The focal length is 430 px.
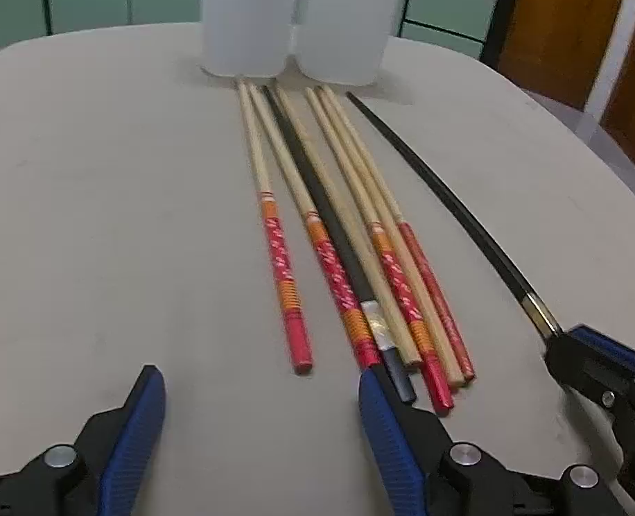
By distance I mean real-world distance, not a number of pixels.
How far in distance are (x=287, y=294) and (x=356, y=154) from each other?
10.9 centimetres

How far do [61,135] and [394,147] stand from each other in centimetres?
20.0

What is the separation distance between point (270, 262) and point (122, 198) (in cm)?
7.6

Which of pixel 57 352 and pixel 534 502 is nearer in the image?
pixel 534 502

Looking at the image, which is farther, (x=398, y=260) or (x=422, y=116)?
(x=422, y=116)

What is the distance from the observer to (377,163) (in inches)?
9.17

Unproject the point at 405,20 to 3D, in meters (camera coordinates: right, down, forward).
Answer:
(0.394, -0.978, 1.546)

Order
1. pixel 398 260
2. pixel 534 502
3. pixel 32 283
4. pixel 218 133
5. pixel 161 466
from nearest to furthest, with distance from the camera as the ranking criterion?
pixel 534 502
pixel 161 466
pixel 32 283
pixel 398 260
pixel 218 133

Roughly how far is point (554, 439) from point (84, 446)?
5.91 inches

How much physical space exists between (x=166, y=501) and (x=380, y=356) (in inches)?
3.18

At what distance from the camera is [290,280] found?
0.15m

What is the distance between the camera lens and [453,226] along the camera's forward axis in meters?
0.20

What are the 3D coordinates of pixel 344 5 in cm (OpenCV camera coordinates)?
(2.4, -17.8, 26.3)

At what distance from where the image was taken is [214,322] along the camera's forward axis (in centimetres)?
14.1

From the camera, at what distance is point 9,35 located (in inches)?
50.12

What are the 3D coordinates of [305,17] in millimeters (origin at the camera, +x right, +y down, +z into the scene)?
(-4, -175, 275)

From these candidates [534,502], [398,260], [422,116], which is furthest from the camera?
[422,116]

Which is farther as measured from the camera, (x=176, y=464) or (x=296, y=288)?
(x=296, y=288)

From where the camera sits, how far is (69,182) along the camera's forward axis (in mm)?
180

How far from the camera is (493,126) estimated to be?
1.020 feet

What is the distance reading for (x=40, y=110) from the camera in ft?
0.75

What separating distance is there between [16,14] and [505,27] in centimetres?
210.8

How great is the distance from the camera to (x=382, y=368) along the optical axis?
0.12m
